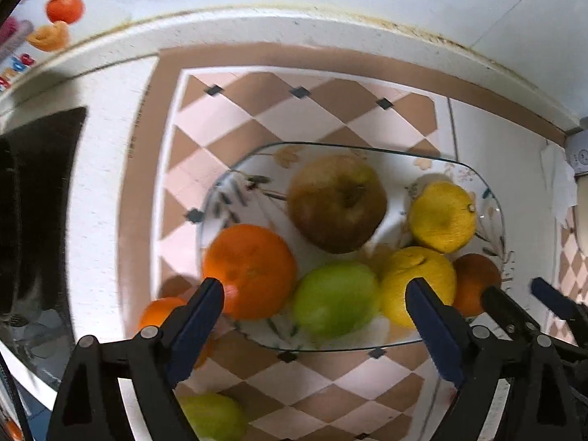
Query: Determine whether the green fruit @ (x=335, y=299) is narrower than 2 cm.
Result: no
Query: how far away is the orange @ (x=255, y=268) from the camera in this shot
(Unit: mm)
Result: 141 mm
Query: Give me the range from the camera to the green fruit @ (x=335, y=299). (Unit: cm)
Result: 14.2 cm
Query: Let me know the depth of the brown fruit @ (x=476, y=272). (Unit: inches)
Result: 6.5 in
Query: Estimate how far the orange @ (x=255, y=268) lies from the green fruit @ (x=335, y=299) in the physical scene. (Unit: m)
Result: 0.051 m
